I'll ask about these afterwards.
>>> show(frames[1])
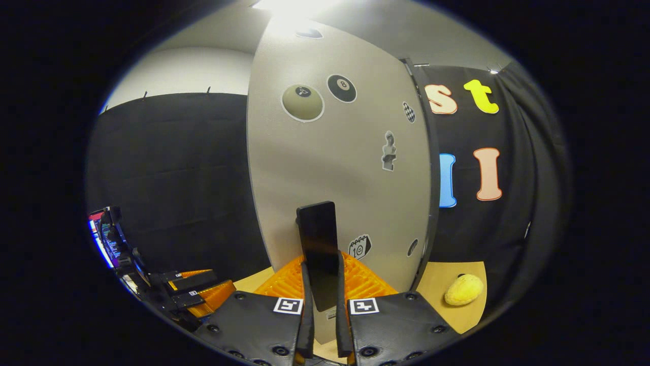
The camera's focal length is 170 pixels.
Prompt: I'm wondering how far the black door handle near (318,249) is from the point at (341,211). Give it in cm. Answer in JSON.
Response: {"value_cm": 5}

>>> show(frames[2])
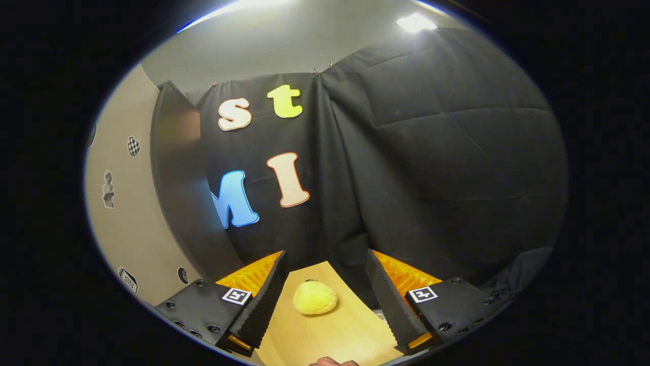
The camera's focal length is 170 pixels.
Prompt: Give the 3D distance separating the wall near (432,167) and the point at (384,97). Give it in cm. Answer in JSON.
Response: {"value_cm": 39}

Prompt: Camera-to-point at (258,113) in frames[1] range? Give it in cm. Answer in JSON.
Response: {"value_cm": 11}

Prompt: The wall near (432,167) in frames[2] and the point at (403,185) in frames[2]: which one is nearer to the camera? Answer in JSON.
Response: {"value": "wall near (432,167) in frames[2]"}

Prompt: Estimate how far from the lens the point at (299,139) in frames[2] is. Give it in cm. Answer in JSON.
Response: {"value_cm": 83}

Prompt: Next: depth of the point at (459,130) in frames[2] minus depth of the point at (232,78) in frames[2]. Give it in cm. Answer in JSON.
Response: {"value_cm": -29}

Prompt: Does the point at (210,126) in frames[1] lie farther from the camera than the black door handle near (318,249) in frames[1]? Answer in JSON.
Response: {"value": true}

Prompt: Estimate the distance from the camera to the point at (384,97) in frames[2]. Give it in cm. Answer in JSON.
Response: {"value_cm": 58}

